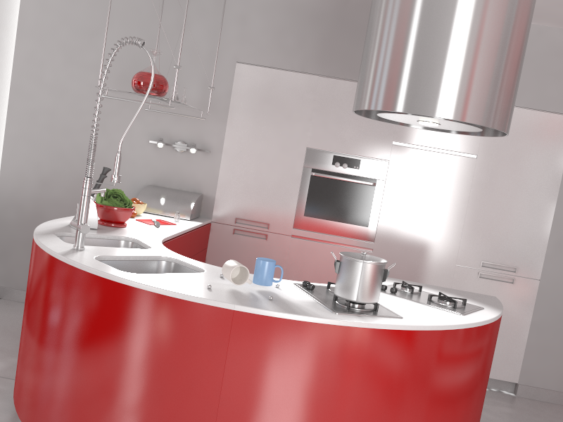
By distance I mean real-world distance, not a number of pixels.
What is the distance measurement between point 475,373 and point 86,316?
1615mm

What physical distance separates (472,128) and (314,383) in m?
1.20

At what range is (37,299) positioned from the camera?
2656 mm

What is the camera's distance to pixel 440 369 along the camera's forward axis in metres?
2.42

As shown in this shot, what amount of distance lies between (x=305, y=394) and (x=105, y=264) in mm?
1034

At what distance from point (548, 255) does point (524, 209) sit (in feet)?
1.22

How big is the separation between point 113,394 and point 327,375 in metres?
0.80

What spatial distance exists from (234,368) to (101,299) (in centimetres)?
57

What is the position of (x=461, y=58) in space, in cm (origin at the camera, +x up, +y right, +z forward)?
(56, 66, 228)

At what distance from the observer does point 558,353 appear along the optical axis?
14.5 ft

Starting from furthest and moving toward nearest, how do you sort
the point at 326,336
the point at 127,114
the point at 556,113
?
the point at 127,114
the point at 556,113
the point at 326,336

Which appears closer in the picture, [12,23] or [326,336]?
[326,336]

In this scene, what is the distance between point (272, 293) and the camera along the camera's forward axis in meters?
2.45

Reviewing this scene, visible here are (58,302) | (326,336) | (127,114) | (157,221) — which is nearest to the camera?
(326,336)

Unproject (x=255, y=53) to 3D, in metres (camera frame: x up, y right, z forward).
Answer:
(1.12, -0.19, 4.49)

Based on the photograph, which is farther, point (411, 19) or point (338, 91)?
point (338, 91)

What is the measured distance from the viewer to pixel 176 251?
3703mm

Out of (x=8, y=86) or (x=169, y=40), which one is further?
(x=8, y=86)

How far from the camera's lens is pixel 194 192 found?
460 centimetres

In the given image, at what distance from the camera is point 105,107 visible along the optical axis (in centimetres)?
462

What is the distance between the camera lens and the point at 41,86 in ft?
15.3

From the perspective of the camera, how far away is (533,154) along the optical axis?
4.35 meters

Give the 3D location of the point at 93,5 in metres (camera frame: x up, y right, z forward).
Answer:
(1.49, -1.36, 4.58)
